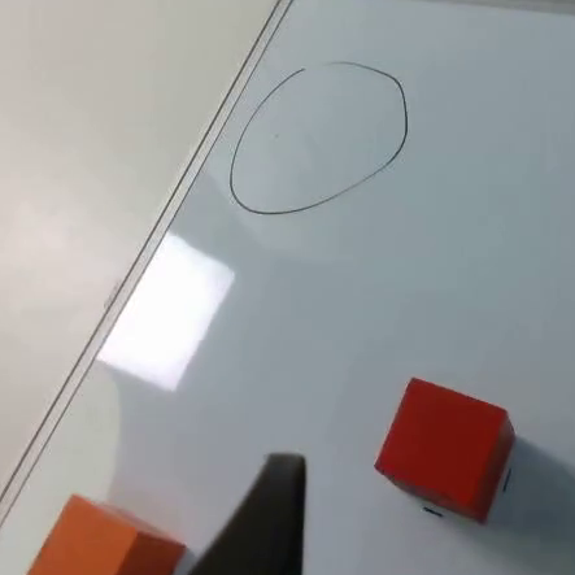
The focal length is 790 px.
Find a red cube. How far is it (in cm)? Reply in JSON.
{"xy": [449, 443], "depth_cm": 37.3}
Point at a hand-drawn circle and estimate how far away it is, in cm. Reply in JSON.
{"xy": [327, 129], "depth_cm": 55.4}
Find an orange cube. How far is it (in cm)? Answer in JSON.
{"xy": [96, 547], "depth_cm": 40.9}
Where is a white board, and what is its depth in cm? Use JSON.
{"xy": [475, 199], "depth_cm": 49.0}
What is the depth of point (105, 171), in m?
0.617
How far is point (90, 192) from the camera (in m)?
0.612
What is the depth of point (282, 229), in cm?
52.8
